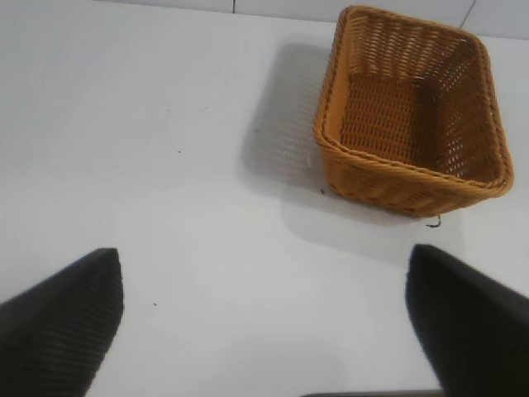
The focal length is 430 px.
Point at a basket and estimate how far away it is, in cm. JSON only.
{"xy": [409, 179], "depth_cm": 39.1}
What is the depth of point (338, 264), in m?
0.417
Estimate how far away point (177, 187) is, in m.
0.451
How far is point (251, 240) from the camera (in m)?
0.420
